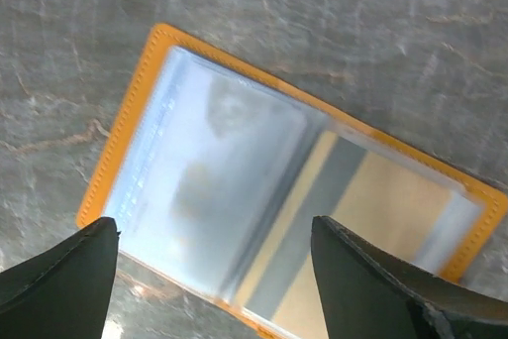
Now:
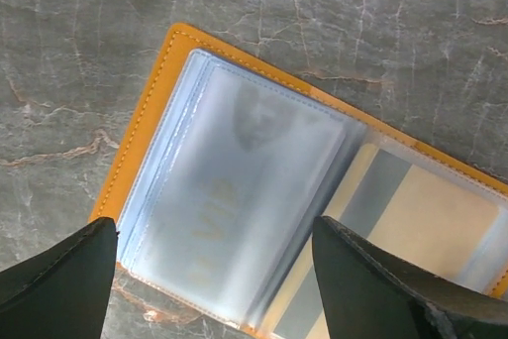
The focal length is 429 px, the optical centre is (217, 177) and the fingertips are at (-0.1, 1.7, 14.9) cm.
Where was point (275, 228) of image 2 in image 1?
[245, 209]
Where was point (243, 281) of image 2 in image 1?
[216, 258]
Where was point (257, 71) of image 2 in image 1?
[230, 67]
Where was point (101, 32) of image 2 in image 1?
[96, 32]
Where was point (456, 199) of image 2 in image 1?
[410, 184]
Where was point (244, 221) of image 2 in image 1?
[217, 202]
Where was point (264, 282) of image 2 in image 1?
[236, 259]
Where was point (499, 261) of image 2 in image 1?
[454, 244]
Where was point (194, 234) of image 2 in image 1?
[173, 214]
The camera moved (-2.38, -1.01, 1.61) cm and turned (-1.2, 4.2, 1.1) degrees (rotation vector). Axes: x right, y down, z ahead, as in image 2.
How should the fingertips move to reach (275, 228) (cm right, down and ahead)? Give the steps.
In image 1: (245, 209)
Lens distortion: small
Without the rotation = (245, 209) rotated by (1.2, -4.2, -1.1) degrees = (214, 200)
Disparity in x = 214 - 275 = -61 px
Pixels from centre = 214 - 217 = -3 px
Depth = (focal length · move right - pixels from centre · move ahead) / disparity = (429 · (-2.38) - (-3) · 1.61) / (-61) = (-1021.02 - (-4.83)) / (-61) = -1016.19 / (-61) = 16.7 cm
Right of the camera = (x - centre x) · depth / focal length = (275 - 217) · 16.7 / 429 = 2.3 cm
Down from the camera = (y - centre y) · depth / focal length = (228 - 177) · 16.7 / 429 = 2.0 cm
From the fingertips = (right, down, depth) - fingertips = (2.3, 2.0, 16.7) - (-0.1, 1.7, 14.9) = (2.4, 0.3, 1.8) cm
Would the fingertips close on that exact spot? maybe
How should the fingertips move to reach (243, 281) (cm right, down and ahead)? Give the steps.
In image 1: (216, 258)
Lens distortion: small
Without the rotation = (216, 258) rotated by (1.2, -4.2, -1.1) degrees = (186, 249)
Disparity in x = 186 - 243 = -57 px
Pixels from centre = 186 - 217 = -31 px
Depth = (focal length · move right - pixels from centre · move ahead) / disparity = (429 · (-2.38) - (-31) · 1.61) / (-57) = (-1021.02 - (-49.91)) / (-57) = -971.11 / (-57) = 17.0 cm
Right of the camera = (x - centre x) · depth / focal length = (243 - 217) · 17.0 / 429 = 1.0 cm
Down from the camera = (y - centre y) · depth / focal length = (281 - 177) · 17.0 / 429 = 4.1 cm
From the fingertips = (right, down, depth) - fingertips = (1.0, 4.1, 17.0) - (-0.1, 1.7, 14.9) = (1.1, 2.4, 2.1) cm
Would the fingertips close on that exact spot? no
